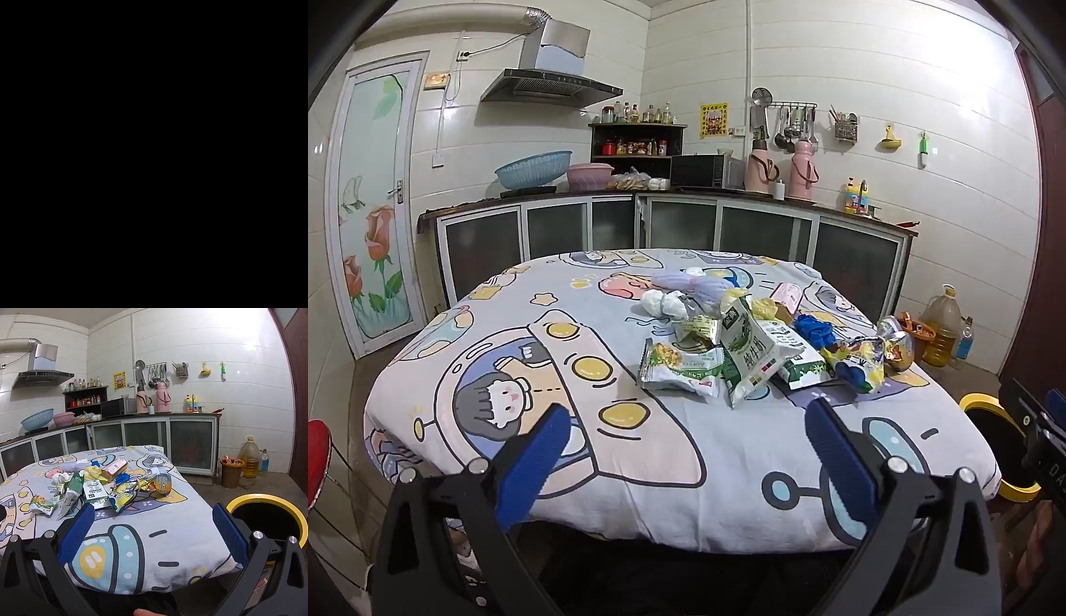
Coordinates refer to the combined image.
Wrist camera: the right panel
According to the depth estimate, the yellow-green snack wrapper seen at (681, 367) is 297 mm from the camera.
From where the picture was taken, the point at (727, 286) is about 492 mm away.
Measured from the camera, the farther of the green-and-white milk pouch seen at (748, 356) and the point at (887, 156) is the point at (887, 156).
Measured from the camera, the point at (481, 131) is 1286 mm away.
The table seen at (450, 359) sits 284 mm from the camera.
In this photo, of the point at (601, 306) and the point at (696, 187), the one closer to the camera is the point at (601, 306).
